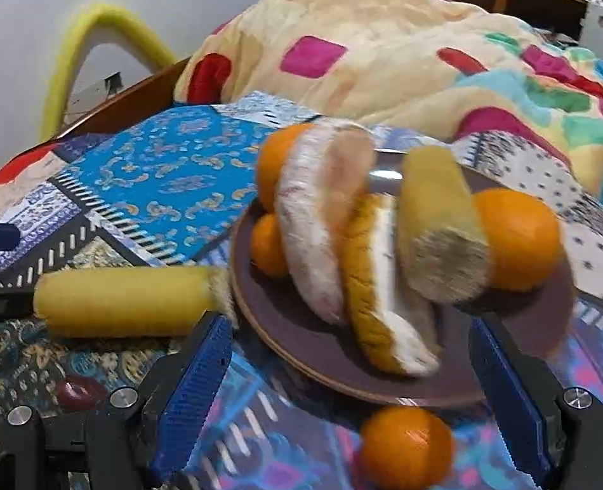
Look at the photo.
Is point (525, 222) further back in the scene than point (533, 100)?
=> No.
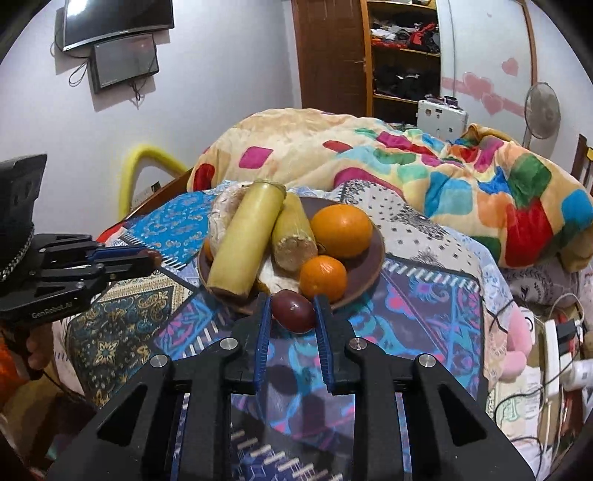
Is point (247, 67) further back in the scene than point (298, 60)?
=> No.
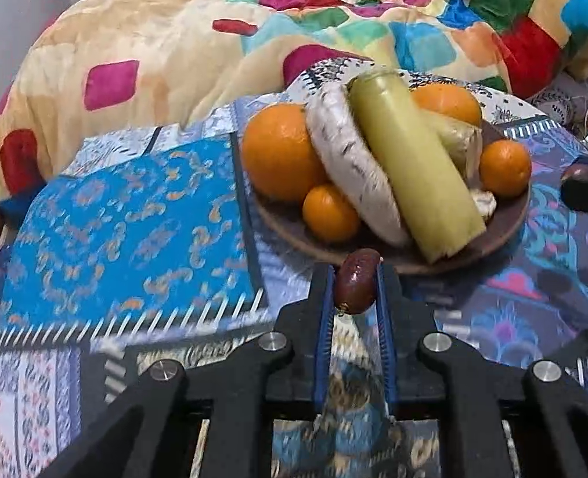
Is point (491, 101) further back in the scene than point (486, 209)?
=> Yes.
